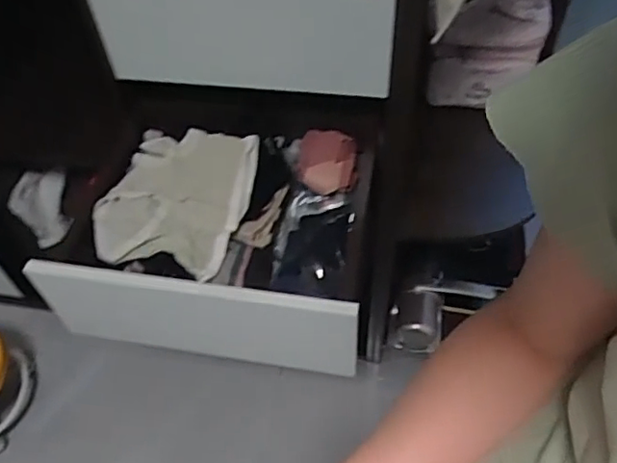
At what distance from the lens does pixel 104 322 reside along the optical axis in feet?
2.938

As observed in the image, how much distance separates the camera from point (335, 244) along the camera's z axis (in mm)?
925

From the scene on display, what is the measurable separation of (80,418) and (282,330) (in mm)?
946

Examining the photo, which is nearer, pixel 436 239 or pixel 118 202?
pixel 118 202

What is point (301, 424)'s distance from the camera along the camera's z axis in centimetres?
157.9

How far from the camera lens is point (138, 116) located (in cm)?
109.7

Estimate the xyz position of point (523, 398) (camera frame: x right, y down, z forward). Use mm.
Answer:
(142, 111, 394)

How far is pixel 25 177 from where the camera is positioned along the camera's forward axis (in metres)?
1.394

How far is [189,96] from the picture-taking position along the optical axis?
3.332ft

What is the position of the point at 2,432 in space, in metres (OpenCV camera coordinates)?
(-0.743, 0.488, 1.382)

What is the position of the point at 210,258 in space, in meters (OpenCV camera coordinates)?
(-0.148, 0.040, 0.866)

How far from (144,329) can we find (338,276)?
311mm

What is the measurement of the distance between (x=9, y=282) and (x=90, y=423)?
16.83 inches

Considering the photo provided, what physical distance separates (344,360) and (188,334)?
235mm

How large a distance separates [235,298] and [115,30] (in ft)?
1.807

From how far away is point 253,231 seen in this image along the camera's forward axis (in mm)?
929

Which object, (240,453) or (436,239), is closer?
(436,239)

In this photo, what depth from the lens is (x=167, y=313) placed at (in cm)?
83.1

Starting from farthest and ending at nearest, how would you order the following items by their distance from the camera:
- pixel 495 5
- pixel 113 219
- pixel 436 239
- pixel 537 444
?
pixel 495 5, pixel 436 239, pixel 113 219, pixel 537 444

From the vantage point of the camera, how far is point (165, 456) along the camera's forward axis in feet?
5.076

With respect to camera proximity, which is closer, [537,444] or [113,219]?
[537,444]

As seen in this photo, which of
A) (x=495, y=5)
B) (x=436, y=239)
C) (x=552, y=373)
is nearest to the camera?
(x=552, y=373)

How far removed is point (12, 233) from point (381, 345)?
3.130ft
